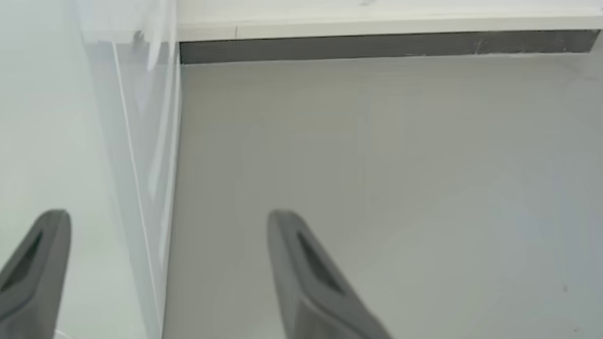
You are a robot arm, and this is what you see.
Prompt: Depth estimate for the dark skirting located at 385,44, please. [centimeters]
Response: 91.9 cm

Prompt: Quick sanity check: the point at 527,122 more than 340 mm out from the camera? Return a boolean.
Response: true

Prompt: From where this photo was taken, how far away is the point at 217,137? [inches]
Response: 29.8 in

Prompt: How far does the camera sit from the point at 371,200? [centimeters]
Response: 69.3 cm

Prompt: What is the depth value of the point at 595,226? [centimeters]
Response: 69.7 cm

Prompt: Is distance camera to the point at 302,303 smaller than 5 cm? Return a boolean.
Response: false

